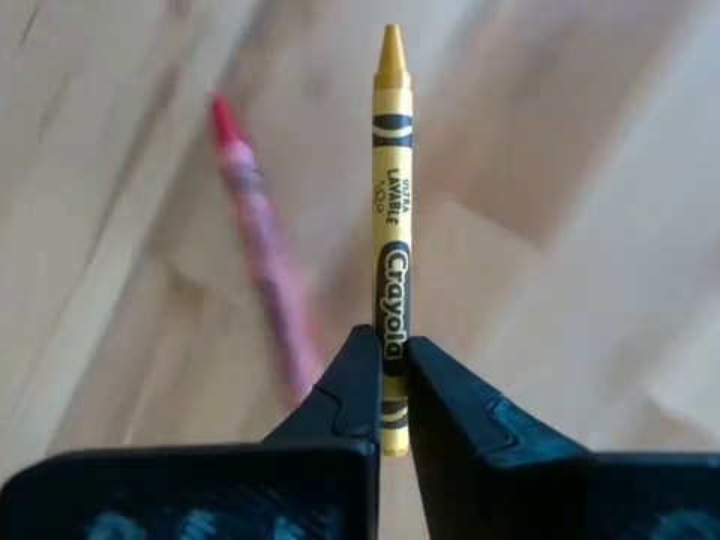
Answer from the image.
Q: Compute the norm of the vector from the red crayon located at x=255, y=225 to the yellow crayon located at x=390, y=179.
A: 4 centimetres
Q: Estimate, in the real 3D scene, the distance from the spot at pixel x=578, y=102 to the spot at pixel x=503, y=114.
A: 2 centimetres
Q: How far is the red crayon located at x=255, y=225 from where the picture was taken?
A: 12 centimetres
Q: Quick one: depth of the yellow crayon located at x=390, y=179?
A: 10 centimetres
Q: Work out how far the spot at pixel x=464, y=146 is from the camera's viewpoint.
A: 12 centimetres
Q: distance from camera to the spot at pixel x=564, y=161?
A: 12 centimetres
Q: For this image, determine the depth of the spot at pixel x=705, y=288.
A: 12 centimetres
Q: The spot at pixel x=503, y=114 is how far from the camera?
A: 12 centimetres
